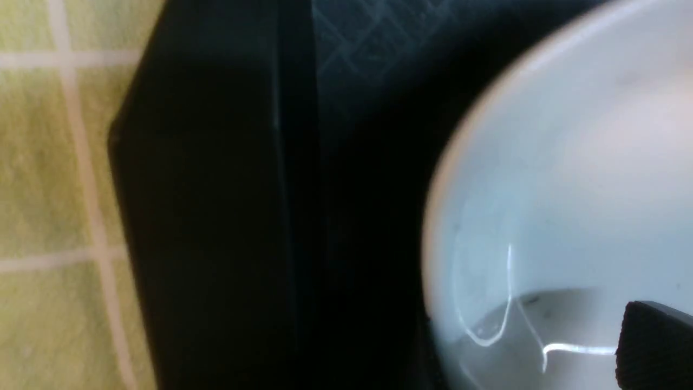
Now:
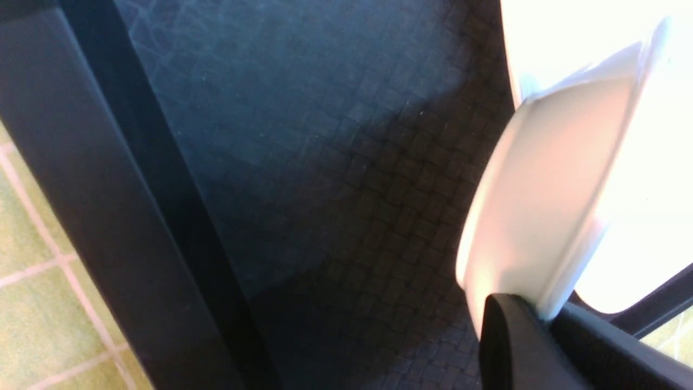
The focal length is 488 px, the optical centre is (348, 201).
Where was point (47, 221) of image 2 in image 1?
[134, 354]
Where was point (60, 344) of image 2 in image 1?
out of view
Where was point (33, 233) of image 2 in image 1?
[109, 367]
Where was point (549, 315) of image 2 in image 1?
on the gripper
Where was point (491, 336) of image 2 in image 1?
on the gripper
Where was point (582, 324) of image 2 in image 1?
on the gripper
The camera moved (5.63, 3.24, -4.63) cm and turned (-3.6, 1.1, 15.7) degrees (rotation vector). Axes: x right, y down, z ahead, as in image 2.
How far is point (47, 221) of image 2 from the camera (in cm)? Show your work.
In image 1: (134, 354)
Lens distortion: small
Without the rotation = (134, 354) rotated by (3.6, -1.1, -15.7) degrees = (172, 375)
Shift in y = 375 − 221 = 154 px
Pixels from centre = 375 − 201 = 174 px
Depth = (focal length × move down − pixels from centre × move ahead) ÷ shift = (488 × 3.24 − 174 × (-4.63)) ÷ 154 = (1581.12 − (-805.62)) ÷ 154 = 2386.74 ÷ 154 = 15.5 cm
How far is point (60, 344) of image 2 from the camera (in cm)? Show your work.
In image 1: out of view, so can't triangulate
Depth ≈ 16.7 cm
